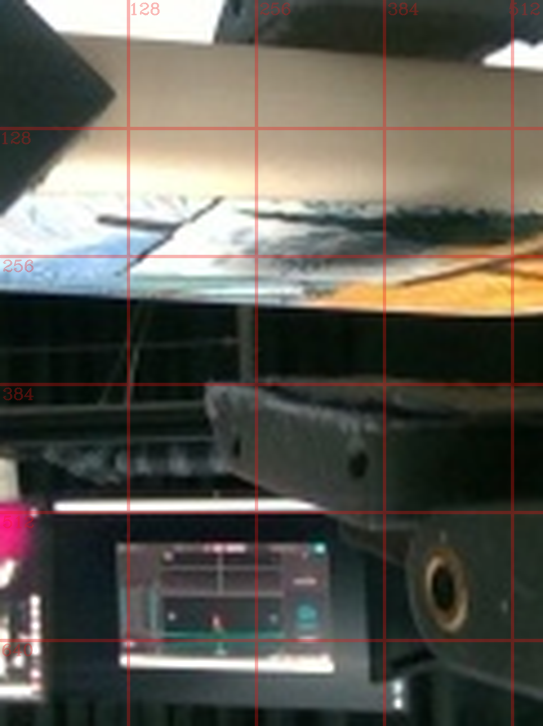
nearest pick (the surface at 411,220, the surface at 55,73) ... surface at 55,73
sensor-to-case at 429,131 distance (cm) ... 8
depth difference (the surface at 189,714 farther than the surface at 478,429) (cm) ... 226
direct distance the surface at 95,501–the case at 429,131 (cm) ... 187
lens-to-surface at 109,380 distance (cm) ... 209
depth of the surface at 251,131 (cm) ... 8
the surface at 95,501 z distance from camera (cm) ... 190
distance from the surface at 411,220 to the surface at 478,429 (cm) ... 2
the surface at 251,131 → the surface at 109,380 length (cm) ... 205
